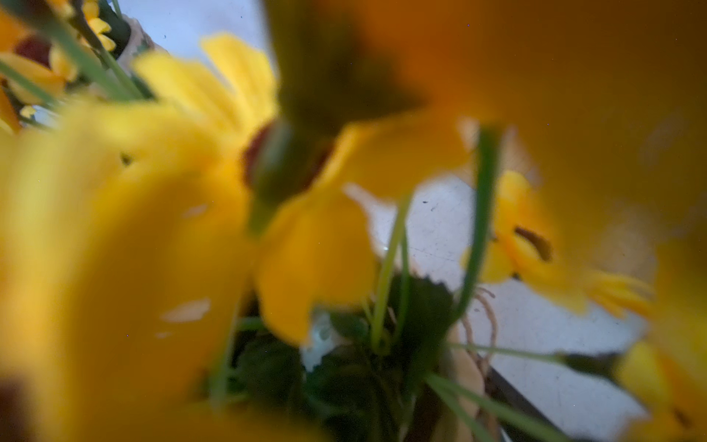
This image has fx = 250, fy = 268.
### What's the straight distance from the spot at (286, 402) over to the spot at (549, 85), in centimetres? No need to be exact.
8

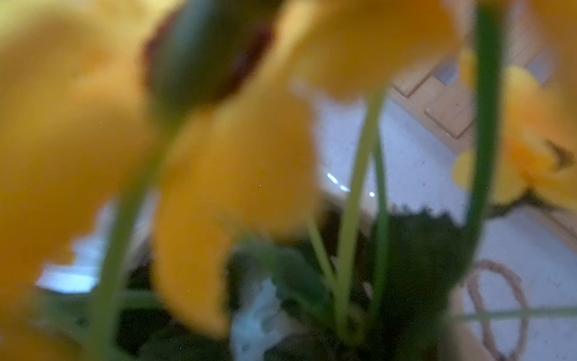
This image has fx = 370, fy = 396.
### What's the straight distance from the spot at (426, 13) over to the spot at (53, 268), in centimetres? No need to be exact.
6

